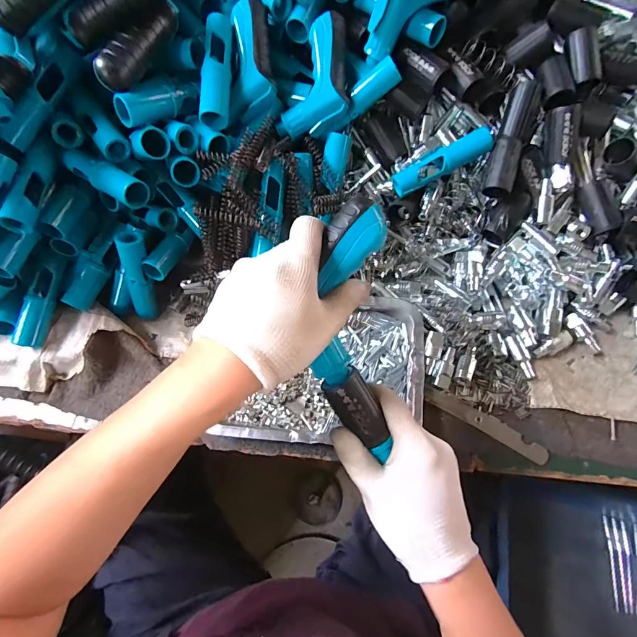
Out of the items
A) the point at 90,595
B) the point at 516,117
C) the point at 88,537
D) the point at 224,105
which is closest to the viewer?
the point at 88,537

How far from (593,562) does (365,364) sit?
0.549m

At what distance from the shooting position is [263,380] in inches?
8.91

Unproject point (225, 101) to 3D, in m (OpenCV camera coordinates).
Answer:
(-0.099, -0.232, 0.385)

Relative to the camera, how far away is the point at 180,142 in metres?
0.385

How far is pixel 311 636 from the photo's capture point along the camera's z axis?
0.287 m

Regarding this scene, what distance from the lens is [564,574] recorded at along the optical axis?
0.581 m

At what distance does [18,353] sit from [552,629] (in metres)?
0.842

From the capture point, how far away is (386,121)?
0.503 m

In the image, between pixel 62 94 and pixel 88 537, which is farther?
pixel 62 94

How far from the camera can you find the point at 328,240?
0.268 metres

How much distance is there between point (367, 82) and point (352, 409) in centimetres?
37.1

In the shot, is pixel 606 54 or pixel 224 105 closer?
pixel 224 105

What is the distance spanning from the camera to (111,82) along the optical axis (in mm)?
360

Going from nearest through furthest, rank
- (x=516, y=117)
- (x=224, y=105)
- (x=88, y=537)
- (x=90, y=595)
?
(x=88, y=537)
(x=224, y=105)
(x=516, y=117)
(x=90, y=595)

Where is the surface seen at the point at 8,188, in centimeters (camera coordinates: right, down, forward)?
(-31.4, -13.2, 36.3)

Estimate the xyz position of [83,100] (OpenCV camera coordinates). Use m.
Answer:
(-0.258, -0.240, 0.394)

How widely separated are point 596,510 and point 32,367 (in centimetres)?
88.2

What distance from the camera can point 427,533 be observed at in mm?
258

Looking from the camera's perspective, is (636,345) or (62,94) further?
(636,345)

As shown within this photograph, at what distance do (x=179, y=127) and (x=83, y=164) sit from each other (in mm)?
110

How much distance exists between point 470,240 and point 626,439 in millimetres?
285

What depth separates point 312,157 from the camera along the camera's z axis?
1.434ft
